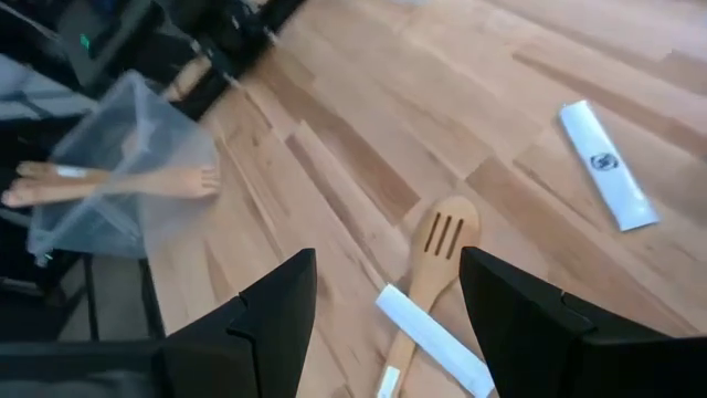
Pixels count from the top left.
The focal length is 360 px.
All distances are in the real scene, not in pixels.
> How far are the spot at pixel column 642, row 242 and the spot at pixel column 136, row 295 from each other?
93.2 inches
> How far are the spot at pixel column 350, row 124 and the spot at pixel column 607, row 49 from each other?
11.3 inches
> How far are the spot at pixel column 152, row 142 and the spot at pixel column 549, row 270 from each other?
18.8 inches
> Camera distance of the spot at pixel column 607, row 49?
13.4 inches
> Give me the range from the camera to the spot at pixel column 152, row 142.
18.1 inches
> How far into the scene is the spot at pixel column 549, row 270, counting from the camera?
11.9 inches
